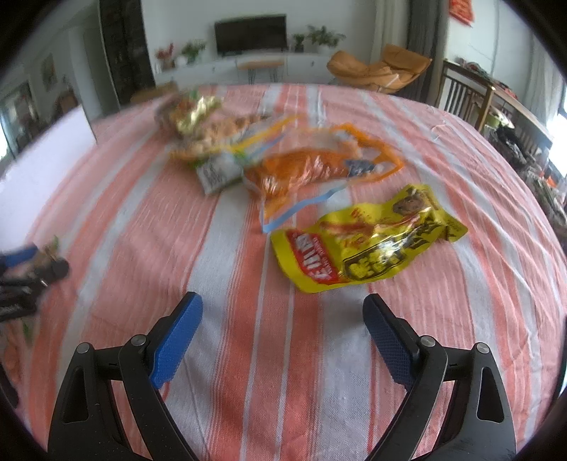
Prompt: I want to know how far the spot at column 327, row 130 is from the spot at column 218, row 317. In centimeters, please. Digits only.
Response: 22.2

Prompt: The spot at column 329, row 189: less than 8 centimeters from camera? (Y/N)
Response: N

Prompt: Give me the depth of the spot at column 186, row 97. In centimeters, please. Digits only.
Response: 22.2

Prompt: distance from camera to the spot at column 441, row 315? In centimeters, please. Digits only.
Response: 10.6

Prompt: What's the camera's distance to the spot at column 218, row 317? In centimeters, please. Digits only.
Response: 11.5

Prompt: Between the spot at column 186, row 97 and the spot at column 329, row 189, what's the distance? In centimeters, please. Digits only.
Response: 21.8

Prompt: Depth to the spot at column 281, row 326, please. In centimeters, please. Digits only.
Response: 11.2

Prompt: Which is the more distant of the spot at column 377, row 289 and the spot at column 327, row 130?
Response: spot at column 327, row 130

